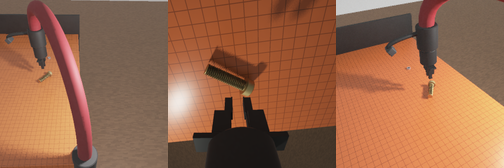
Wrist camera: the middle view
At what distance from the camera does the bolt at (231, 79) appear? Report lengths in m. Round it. roughly 0.22 m
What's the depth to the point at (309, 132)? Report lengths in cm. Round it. roughly 180 cm
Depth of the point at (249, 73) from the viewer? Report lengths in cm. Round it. roughly 25 cm
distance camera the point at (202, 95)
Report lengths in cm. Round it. roughly 26 cm
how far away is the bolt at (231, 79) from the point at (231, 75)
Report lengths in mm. roughly 8 mm
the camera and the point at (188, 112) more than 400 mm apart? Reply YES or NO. NO
